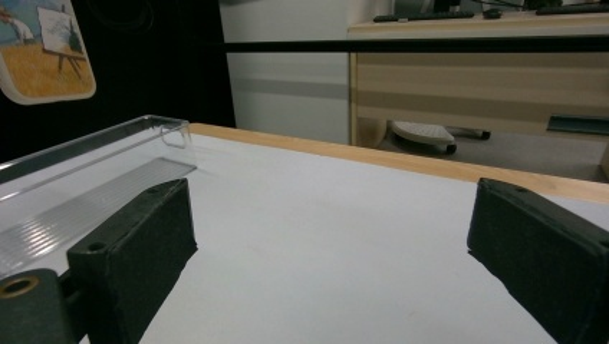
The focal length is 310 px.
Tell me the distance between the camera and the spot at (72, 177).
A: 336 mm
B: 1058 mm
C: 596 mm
A
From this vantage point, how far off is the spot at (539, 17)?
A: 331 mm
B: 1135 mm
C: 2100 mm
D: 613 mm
B
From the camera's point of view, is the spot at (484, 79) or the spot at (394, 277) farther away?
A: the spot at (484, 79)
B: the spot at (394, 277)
A
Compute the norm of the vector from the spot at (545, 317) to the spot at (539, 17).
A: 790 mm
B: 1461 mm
B
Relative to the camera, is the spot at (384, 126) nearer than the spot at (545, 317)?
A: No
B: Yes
A
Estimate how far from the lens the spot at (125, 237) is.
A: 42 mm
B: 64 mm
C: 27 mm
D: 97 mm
B
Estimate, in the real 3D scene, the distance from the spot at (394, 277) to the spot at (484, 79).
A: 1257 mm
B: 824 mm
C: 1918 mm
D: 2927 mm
A
